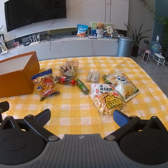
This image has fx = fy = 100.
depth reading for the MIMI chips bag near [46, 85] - 332 mm
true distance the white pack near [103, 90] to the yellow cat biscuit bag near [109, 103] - 83 mm
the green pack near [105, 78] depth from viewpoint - 406 mm
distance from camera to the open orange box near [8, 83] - 300 mm
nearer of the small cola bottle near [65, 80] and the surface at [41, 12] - the small cola bottle near [65, 80]
